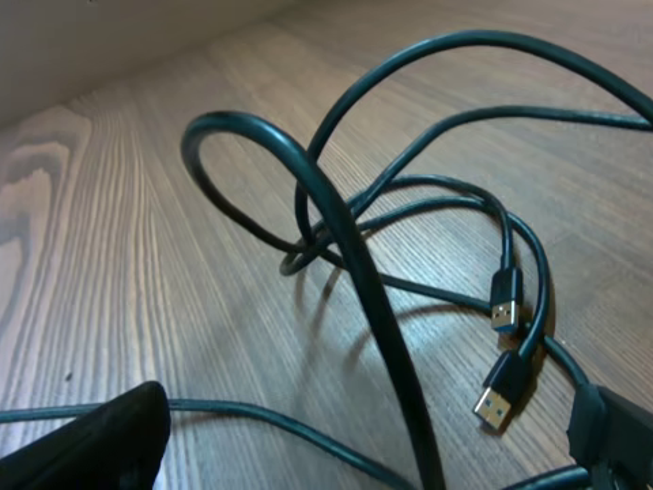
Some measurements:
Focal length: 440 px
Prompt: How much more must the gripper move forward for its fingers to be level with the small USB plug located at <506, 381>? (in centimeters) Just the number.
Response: 7.0

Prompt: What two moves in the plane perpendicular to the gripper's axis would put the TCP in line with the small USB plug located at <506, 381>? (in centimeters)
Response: right: 5.3, down: 5.6

